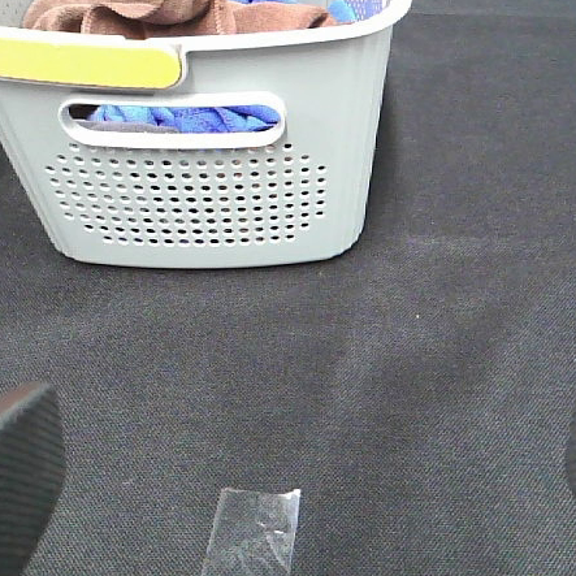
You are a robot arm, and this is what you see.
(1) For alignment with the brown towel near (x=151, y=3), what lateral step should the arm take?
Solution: I'd say 10.4 centimeters left.
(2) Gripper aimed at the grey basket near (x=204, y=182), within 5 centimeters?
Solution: no
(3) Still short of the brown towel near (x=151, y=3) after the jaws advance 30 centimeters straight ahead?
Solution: yes
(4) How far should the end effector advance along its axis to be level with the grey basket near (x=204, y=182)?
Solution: That'd be 28.3 centimeters.
